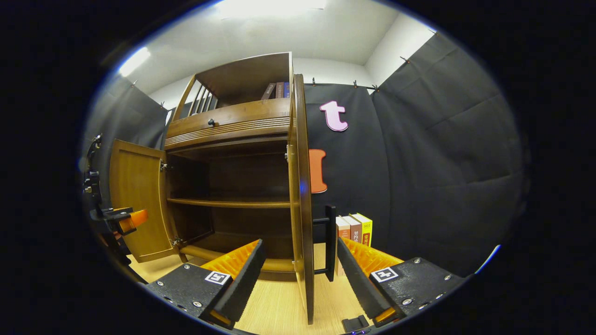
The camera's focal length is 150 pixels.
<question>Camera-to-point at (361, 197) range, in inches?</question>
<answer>about 36.3 inches</answer>
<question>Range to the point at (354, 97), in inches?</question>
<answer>about 40.7 inches</answer>
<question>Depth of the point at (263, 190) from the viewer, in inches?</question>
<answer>about 30.0 inches</answer>
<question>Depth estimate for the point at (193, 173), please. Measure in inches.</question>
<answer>about 25.9 inches</answer>
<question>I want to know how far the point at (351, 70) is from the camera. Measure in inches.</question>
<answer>about 60.4 inches</answer>
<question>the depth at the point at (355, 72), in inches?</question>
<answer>about 60.0 inches</answer>
